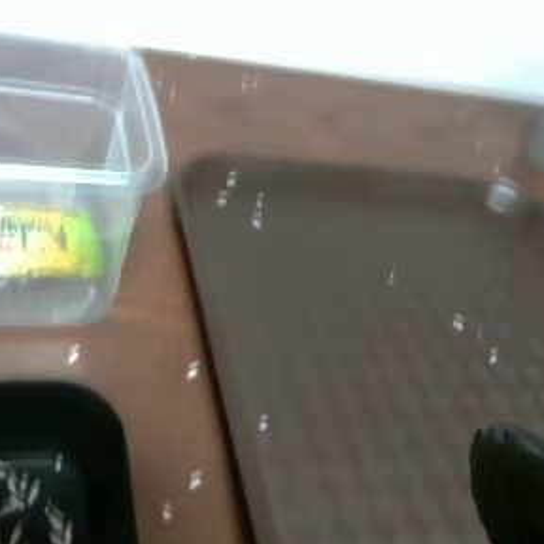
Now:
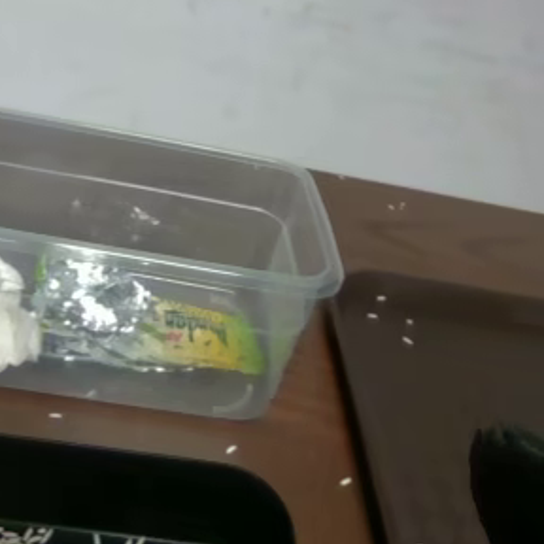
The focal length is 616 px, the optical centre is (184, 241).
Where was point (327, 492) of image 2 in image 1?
[175, 385]
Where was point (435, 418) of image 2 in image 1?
[281, 298]
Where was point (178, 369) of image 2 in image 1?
[12, 281]
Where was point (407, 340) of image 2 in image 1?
[255, 223]
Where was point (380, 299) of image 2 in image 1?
[230, 182]
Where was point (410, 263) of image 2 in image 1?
[261, 143]
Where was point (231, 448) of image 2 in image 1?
[72, 356]
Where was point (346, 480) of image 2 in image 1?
[194, 371]
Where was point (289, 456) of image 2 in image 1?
[135, 355]
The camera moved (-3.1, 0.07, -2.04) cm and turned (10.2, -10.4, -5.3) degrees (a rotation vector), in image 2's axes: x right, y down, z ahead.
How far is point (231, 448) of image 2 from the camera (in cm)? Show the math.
Same point in image 1: (72, 356)
Lens distortion: small
With the camera's turn undone = (72, 356) rotated by (-10.2, 10.4, 5.3) degrees = (167, 465)
Shift in x = 167 - 231 = -64 px
Pixels from centre = 167 - 184 = -17 px
Depth = (focal length * move right - pixels from centre * move ahead) / shift = (616 * (-3.1) - (-17) * (-2.04)) / (-64) = (-1909.6 - 34.68) / (-64) = -1944.28 / (-64) = 30.4 cm
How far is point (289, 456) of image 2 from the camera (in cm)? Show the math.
Same point in image 1: (135, 355)
Lens distortion: small
With the camera's turn undone = (135, 355) rotated by (-10.2, 10.4, 5.3) degrees = (231, 474)
Shift in x = 231 - 289 = -58 px
Pixels from centre = 231 - 184 = 47 px
Depth = (focal length * move right - pixels from centre * move ahead) / shift = (616 * (-3.1) - 47 * (-2.04)) / (-58) = (-1909.6 - (-95.88)) / (-58) = -1813.72 / (-58) = 31.3 cm
